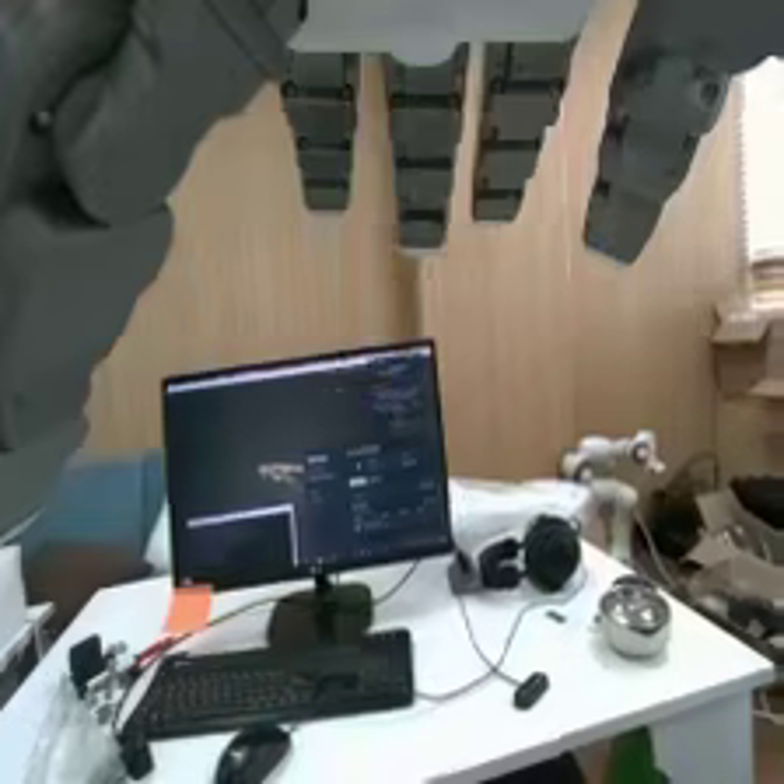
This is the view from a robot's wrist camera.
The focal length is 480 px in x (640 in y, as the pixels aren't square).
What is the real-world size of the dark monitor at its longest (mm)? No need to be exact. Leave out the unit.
529

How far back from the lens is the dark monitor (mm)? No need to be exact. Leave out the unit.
942

